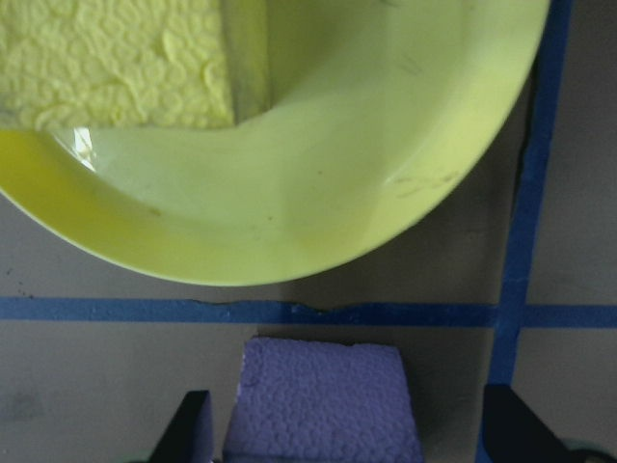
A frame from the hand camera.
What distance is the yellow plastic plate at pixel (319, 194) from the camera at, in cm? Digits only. 15.1
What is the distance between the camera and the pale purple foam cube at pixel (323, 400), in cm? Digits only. 14.3
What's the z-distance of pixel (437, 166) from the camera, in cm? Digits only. 14.0
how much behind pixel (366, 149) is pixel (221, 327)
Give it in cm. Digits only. 2.7
